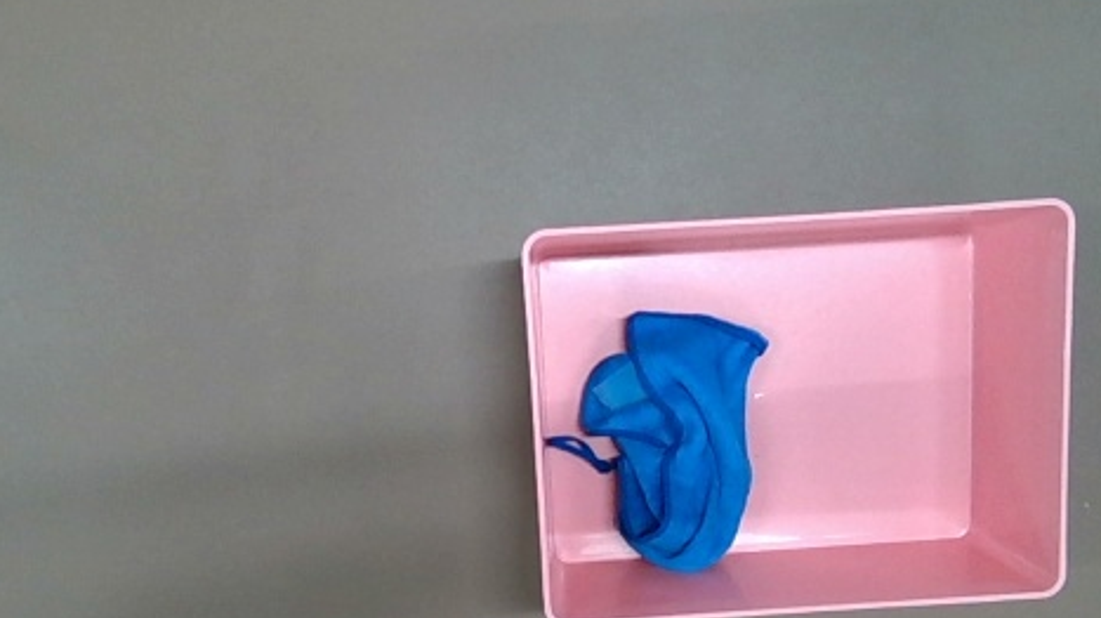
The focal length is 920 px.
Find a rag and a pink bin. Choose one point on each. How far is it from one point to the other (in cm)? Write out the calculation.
Rag: pixel (675, 444), depth ≈ 62.3 cm
Pink bin: pixel (889, 376), depth ≈ 64.1 cm
Gap in the image plane ≈ 16.2 cm
Depth gap = 64.1 - 62.3 = 1.8 cm
Total distance = √(gap in the image plane² + depth gap²) = √(16.2² + 1.8²) = 16.3 cm
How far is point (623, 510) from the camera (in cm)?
64.2
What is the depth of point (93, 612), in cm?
67.0
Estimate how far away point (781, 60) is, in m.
0.61
